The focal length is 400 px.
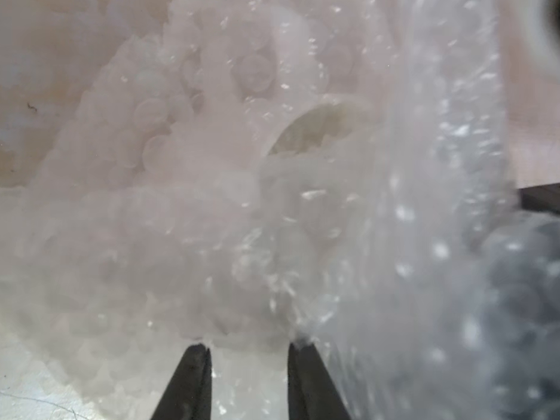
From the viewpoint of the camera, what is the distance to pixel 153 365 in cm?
17.2

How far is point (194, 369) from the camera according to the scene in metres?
0.087

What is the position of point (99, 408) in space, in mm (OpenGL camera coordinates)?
(-74, -74, -168)

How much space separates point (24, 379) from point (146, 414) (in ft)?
0.164

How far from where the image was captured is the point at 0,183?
0.142m

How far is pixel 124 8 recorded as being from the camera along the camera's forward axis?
0.162m

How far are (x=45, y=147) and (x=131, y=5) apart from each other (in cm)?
7.0

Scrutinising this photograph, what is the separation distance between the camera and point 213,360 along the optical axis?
6.74 inches

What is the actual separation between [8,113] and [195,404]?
4.98 inches

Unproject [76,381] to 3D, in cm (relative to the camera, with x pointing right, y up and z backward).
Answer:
(-8.1, -6.2, -16.2)

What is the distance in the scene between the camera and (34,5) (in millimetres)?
143

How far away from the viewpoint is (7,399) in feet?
0.488

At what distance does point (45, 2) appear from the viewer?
145mm

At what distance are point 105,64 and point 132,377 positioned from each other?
0.122 metres
